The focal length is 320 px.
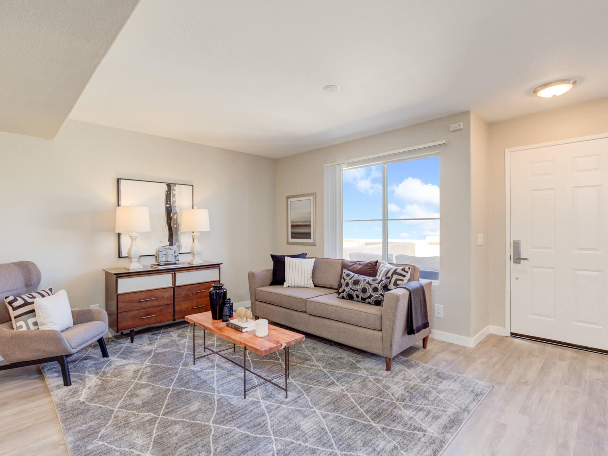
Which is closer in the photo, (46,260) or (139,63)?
(139,63)

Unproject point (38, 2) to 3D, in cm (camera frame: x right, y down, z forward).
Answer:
(-111, -94, 132)

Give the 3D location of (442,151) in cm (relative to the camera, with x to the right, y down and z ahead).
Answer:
(155, -85, 357)

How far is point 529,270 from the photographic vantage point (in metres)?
3.54

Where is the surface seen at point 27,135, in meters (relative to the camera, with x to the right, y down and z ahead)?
(-2.84, -0.95, 3.26)

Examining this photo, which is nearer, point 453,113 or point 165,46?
point 165,46

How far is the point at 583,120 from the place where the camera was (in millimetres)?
3169

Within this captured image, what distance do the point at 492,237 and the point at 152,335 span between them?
13.5 ft

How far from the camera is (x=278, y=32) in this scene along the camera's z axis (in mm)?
1989

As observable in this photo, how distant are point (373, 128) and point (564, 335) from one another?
3.07 meters

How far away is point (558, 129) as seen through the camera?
3317 millimetres

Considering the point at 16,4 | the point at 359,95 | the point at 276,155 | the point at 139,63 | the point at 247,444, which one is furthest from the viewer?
the point at 276,155

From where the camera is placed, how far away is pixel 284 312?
371cm

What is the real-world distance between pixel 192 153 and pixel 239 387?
128 inches

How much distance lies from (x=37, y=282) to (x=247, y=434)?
2645 millimetres

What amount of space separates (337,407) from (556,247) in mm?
2877

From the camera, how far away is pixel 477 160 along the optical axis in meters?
3.50

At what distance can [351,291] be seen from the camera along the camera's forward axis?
335cm

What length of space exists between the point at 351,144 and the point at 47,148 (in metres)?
3.58

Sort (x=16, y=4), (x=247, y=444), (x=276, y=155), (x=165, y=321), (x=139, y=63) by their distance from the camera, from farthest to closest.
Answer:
1. (x=276, y=155)
2. (x=165, y=321)
3. (x=139, y=63)
4. (x=247, y=444)
5. (x=16, y=4)

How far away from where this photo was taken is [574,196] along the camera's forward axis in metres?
3.24

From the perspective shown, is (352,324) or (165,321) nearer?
(352,324)

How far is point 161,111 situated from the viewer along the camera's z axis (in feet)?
10.7
